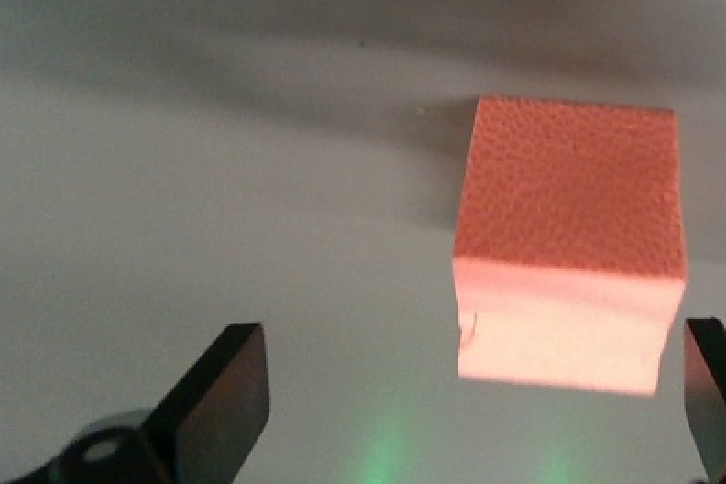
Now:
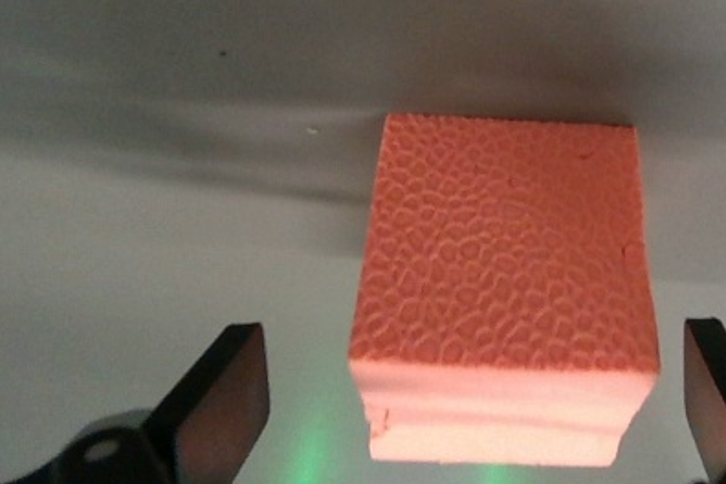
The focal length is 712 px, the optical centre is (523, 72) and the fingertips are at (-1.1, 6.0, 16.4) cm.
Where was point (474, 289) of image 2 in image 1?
[545, 217]
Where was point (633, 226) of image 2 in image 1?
[669, 180]
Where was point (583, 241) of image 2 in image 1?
[630, 189]
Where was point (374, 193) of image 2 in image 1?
[471, 150]
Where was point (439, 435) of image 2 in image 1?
[515, 345]
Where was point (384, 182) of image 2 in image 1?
[477, 143]
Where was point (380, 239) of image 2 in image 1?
[475, 180]
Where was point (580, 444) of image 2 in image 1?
[627, 363]
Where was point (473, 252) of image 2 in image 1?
[545, 192]
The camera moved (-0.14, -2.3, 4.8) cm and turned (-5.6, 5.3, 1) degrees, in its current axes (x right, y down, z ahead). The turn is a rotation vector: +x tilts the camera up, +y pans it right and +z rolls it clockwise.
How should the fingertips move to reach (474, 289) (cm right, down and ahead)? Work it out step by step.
Match in image 1: (545, 217)
Lens distortion: small
Without the rotation = (545, 217) rotated by (5.6, -5.3, -1) degrees = (481, 146)
Disparity in y = 146 - 289 = -143 px
Pixels from centre = 146 - 72 = 74 px
Depth = (focal length · move down - pixels from centre · move ahead) / disparity = (712 · (-2.3) - 74 · 4.8) / (-143) = (-1637.6 - 355.2) / (-143) = -1992.8 / (-143) = 13.9 cm
Right of the camera = (x - centre x) · depth / focal length = (474 - 523) · 13.9 / 712 = -1.0 cm
Down from the camera = (y - centre y) · depth / focal length = (289 - 72) · 13.9 / 712 = 4.2 cm
Offset = (right, down, depth) - fingertips = (-1.0, 4.2, 13.9) - (-1.1, 6.0, 16.4) = (0.1, -1.8, -2.5) cm
Between the fingers? no
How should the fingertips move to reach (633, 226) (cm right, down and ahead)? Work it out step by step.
Match in image 1: (669, 180)
Lens distortion: small
Without the rotation = (669, 180) rotated by (5.6, -5.3, -1) degrees = (602, 107)
Disparity in y = 107 - 226 = -119 px
Pixels from centre = 107 - 72 = 35 px
Depth = (focal length · move down - pixels from centre · move ahead) / disparity = (712 · (-2.3) - 35 · 4.8) / (-119) = (-1637.6 - 168) / (-119) = -1805.6 / (-119) = 15.2 cm
Right of the camera = (x - centre x) · depth / focal length = (633 - 523) · 15.2 / 712 = 2.3 cm
Down from the camera = (y - centre y) · depth / focal length = (226 - 72) · 15.2 / 712 = 3.3 cm
Offset = (right, down, depth) - fingertips = (2.3, 3.3, 15.2) - (-1.1, 6.0, 16.4) = (3.4, -2.7, -1.2) cm
Between the fingers? no
